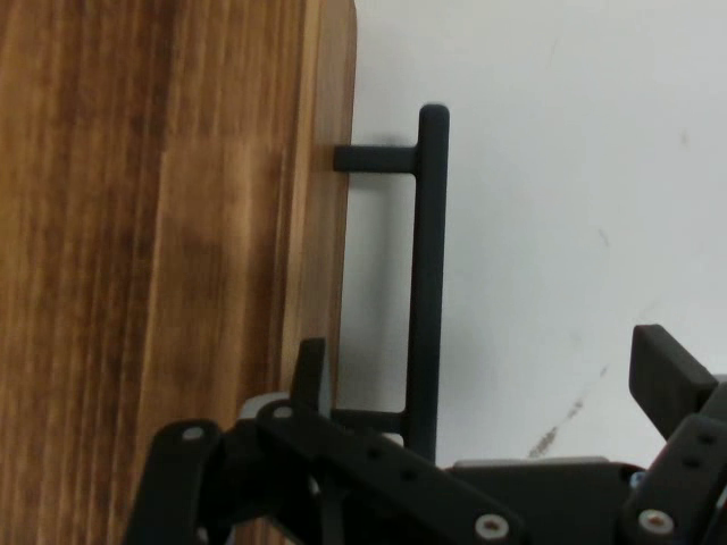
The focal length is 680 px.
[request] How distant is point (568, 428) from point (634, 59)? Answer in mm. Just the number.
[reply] 206
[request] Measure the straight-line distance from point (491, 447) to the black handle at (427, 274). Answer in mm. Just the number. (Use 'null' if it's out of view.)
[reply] 108
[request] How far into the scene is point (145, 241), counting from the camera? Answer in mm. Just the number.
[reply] 273
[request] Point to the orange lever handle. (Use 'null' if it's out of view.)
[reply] null
